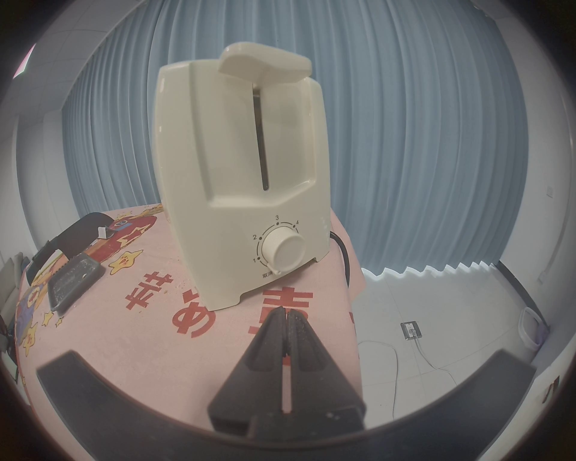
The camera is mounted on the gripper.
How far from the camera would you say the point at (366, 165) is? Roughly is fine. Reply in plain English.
Around 76 centimetres.
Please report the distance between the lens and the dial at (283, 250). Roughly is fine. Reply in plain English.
Roughly 10 centimetres from the viewpoint.
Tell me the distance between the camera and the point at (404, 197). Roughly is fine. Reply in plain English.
The camera is 80 centimetres from the point at (404, 197).
